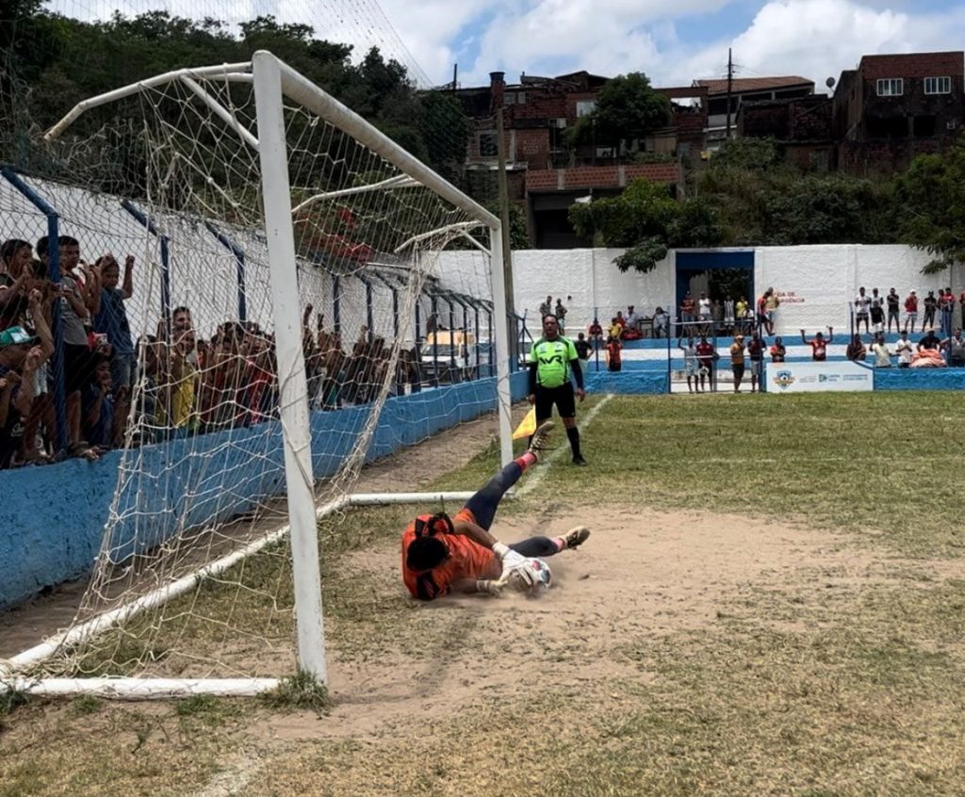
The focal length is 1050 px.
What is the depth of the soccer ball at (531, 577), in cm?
635.9
